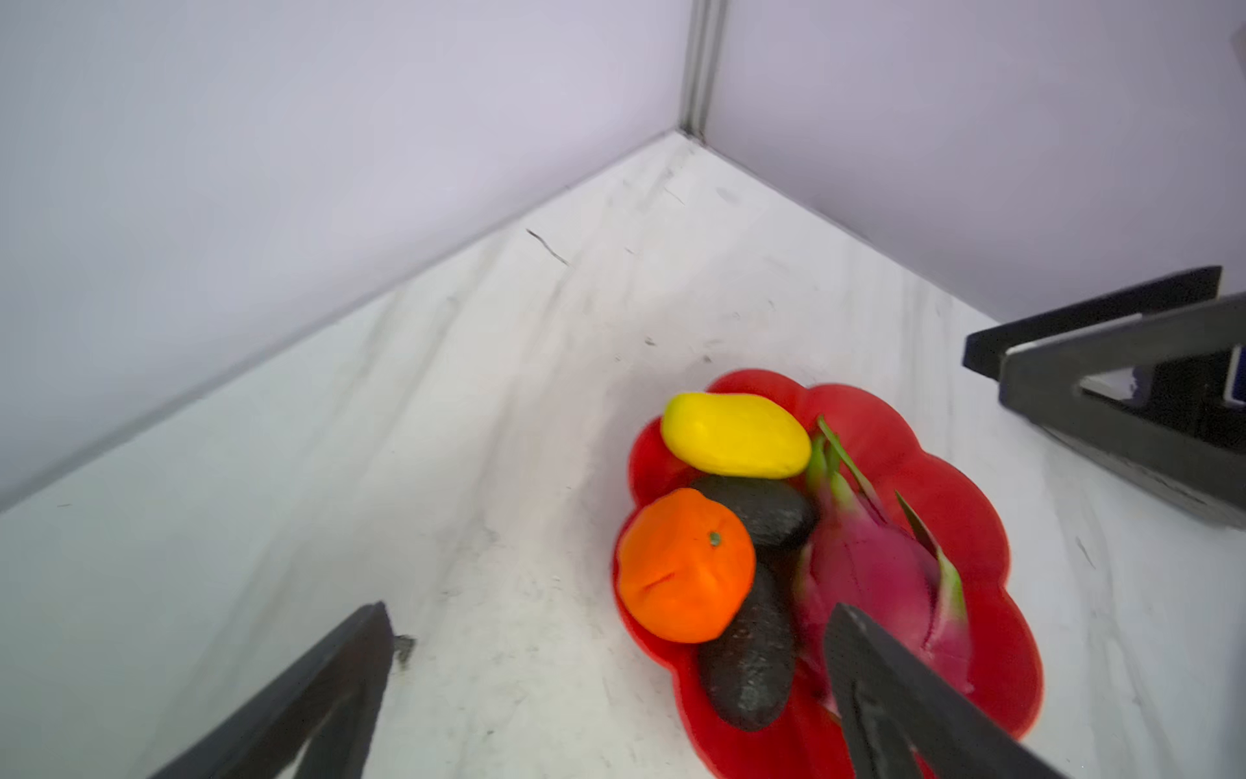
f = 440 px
Input: If you stood beside the camera facing the same way as the lens, which side is the pink dragon fruit seen at (876, 569) on, left or right?
Output: Right.
Input: To slide the pink dragon fruit seen at (876, 569) to the nearest side edge of the photo, which way should it move, right or left?
Output: Right.
Input: Which has less clearance from the photo's bottom edge, the pink dragon fruit seen at (876, 569) or the yellow oblong fruit seen at (729, 433)?
Output: The pink dragon fruit.
